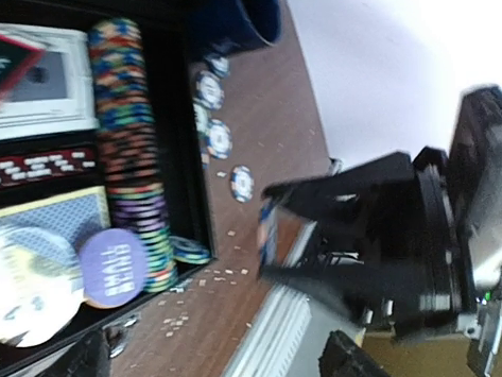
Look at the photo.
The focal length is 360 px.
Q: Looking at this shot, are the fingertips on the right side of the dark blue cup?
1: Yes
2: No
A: 2
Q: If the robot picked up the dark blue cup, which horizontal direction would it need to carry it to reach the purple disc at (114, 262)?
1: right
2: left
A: 2
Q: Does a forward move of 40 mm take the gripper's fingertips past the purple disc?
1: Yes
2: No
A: 2
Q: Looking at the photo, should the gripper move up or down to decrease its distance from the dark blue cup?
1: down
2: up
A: 2
